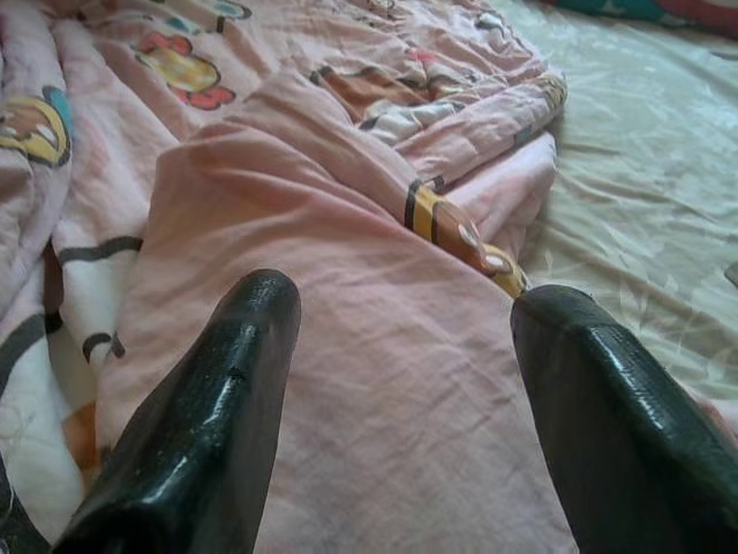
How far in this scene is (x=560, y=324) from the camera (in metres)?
0.081

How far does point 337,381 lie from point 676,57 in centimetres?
97.8

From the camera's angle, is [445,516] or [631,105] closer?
[445,516]

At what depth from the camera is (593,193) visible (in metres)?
0.432

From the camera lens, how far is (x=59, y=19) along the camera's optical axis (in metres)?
0.488

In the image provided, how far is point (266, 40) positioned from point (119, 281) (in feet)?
1.317

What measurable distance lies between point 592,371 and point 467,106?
0.380 metres

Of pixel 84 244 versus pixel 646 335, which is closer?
pixel 84 244

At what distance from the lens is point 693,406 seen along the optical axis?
61 mm

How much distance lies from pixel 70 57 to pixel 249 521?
1.391ft

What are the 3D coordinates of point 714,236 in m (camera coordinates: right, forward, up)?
(0.306, 0.414, 0.038)

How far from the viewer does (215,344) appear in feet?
0.232

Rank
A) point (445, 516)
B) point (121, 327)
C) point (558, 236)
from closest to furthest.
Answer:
point (445, 516)
point (121, 327)
point (558, 236)

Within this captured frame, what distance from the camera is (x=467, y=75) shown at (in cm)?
54.3

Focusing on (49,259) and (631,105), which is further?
(631,105)

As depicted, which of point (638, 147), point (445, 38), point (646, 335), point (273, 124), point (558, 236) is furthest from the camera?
point (445, 38)

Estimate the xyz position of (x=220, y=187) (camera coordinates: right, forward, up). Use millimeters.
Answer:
(-68, 213, 42)

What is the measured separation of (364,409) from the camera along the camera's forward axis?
0.500 feet

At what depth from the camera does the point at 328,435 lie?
0.146 meters

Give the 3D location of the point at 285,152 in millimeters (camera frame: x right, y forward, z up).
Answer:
(-39, 215, 58)

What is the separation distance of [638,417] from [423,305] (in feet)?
0.408

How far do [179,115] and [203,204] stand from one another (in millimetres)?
188

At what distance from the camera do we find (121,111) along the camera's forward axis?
1.069ft
